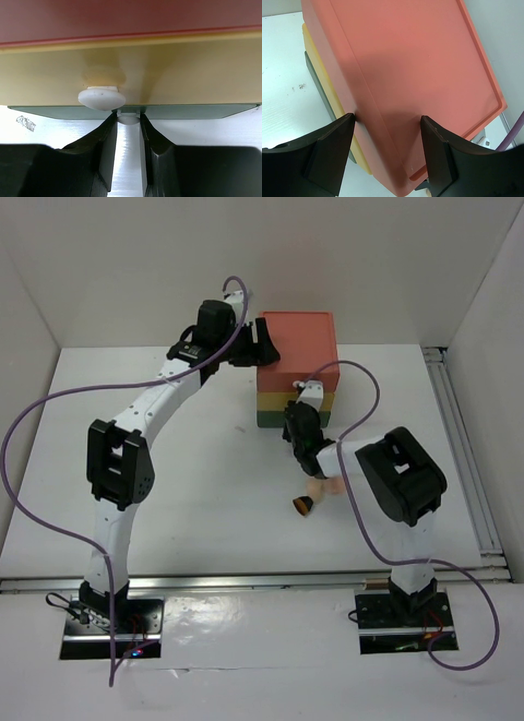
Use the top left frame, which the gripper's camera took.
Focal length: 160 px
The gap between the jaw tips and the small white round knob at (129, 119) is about 0.008 m.
